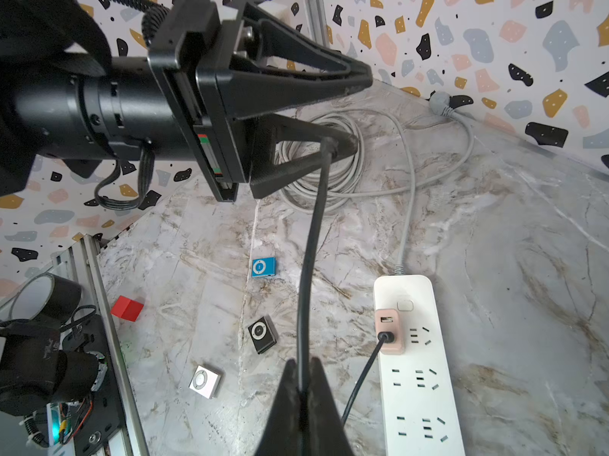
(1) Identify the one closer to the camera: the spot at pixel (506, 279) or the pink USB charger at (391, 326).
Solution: The pink USB charger at (391, 326) is in front.
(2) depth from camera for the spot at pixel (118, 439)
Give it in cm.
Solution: About 36.1 centimetres from the camera.
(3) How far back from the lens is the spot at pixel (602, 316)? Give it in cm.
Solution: That's 29.5 centimetres.
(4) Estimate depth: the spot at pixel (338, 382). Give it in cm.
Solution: 32.8 centimetres or so.
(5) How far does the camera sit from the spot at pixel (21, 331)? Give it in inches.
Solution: Close to 12.3 inches.
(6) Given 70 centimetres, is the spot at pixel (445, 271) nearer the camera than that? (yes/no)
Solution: Yes
